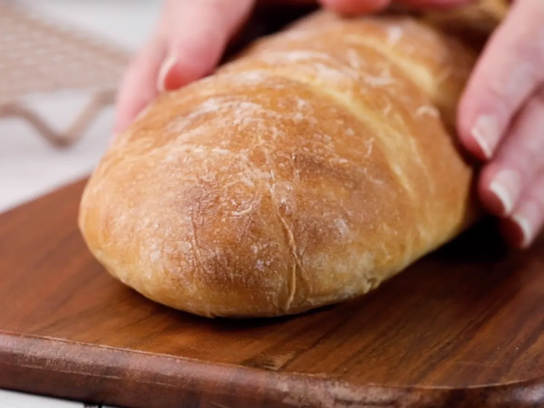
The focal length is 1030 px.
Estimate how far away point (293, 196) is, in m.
0.312
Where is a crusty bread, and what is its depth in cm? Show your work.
Location: (288, 172)
Edge pixels: (95, 256), (473, 63)
Size in the image = sqrt((473 - 95)^2 + (256 - 63)^2) = 424 px
Real size ≈ 13.5 cm
Depth = focal length * real size / size in the image = 1030 * 13.5 / 424 = 32.8 cm
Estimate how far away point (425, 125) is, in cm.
35.8
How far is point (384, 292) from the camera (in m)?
0.335
